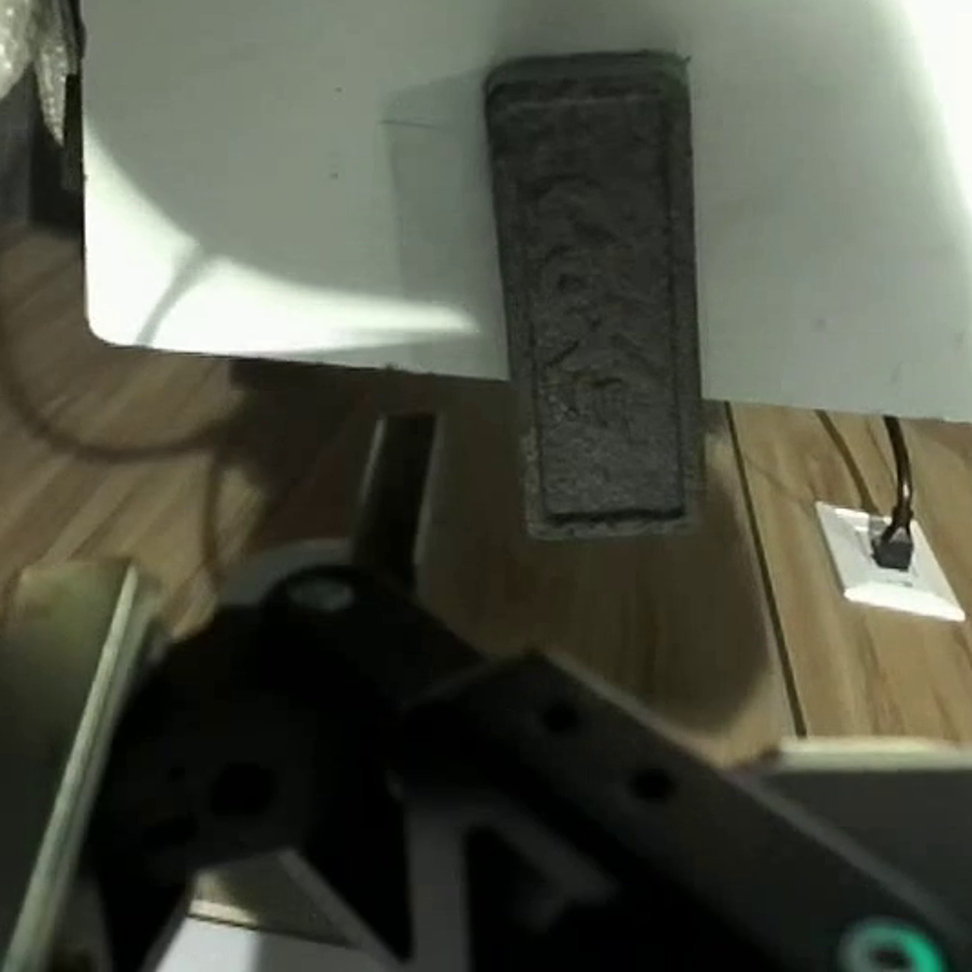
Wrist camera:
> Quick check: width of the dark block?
0.048 metres
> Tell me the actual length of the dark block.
0.127 metres
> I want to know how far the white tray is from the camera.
0.347 metres
